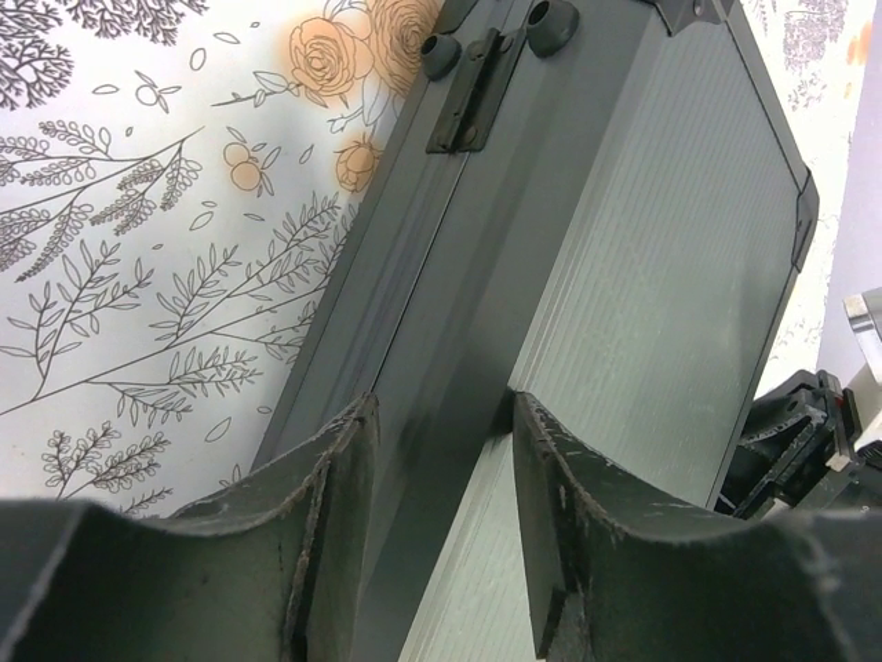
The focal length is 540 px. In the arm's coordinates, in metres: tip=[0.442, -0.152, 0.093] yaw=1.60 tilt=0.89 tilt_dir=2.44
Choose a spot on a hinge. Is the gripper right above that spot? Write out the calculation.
Hinge: at (463, 124)
Going straight down, the gripper lands at: (441, 404)
Error right in the image ≈ 0.034 m
Error up in the image ≈ 0.077 m
Image right, in the arm's axes = (cos(yaw), sin(yaw)) = (cos(1.60), sin(1.60)) = (-0.029, 1.000)
Image up, in the arm's axes = (-sin(yaw), cos(yaw)) = (-1.000, -0.029)
Move = error right × image right + error up × image up = 0.034 × (-0.029, 1.000) + 0.077 × (-1.000, -0.029) = (-0.078, 0.032) m
New position = tip + move = (0.442, -0.152) + (-0.078, 0.032) = (0.364, -0.120) m
Length of the move = √((-0.078)² + 0.032²) = 0.084 m
Lined up (within 0.02 m)? 0.084 ≥ 0.02, so no
